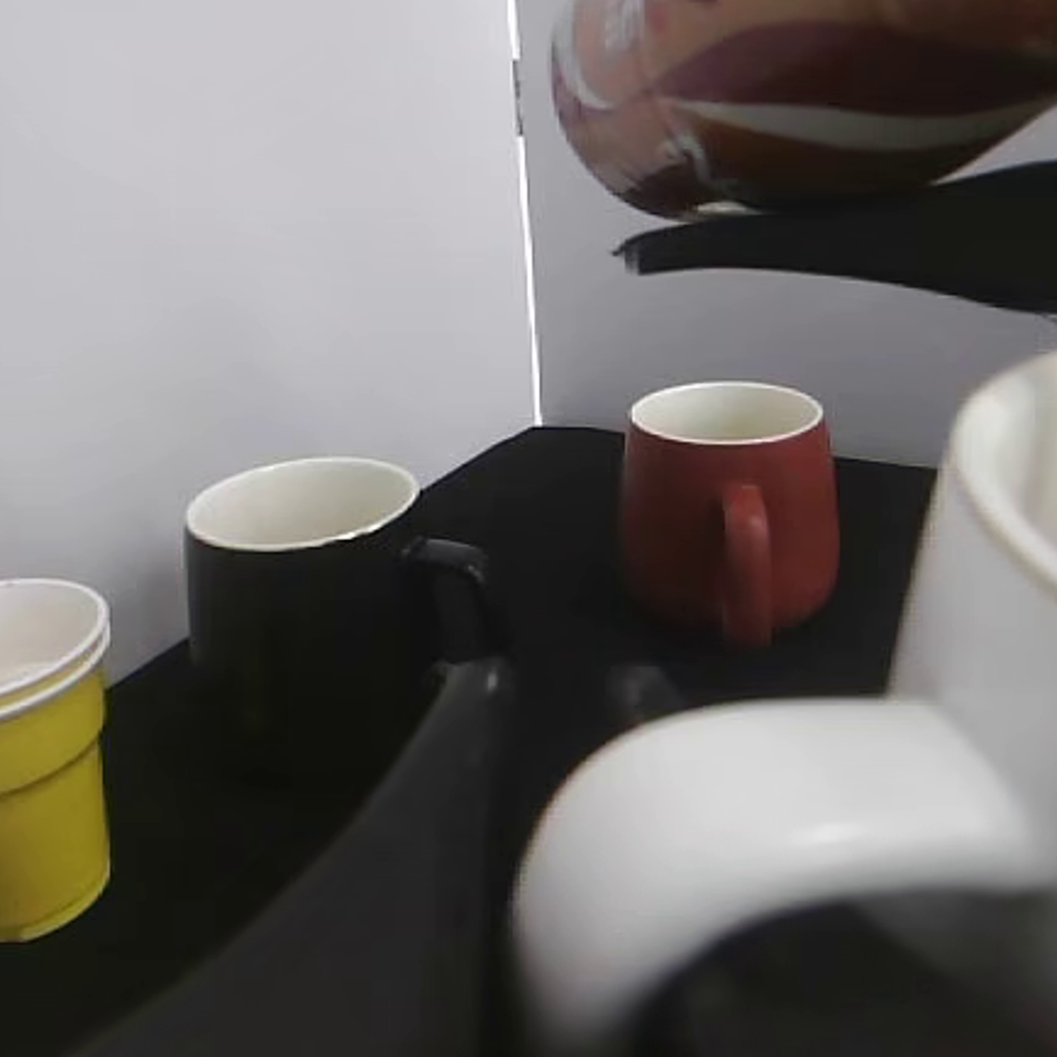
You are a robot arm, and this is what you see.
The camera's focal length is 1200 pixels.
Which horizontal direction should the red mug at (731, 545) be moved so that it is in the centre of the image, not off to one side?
left

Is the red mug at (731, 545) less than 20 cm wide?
yep

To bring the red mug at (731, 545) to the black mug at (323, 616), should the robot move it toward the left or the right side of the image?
left

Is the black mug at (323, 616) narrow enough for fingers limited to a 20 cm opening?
yep

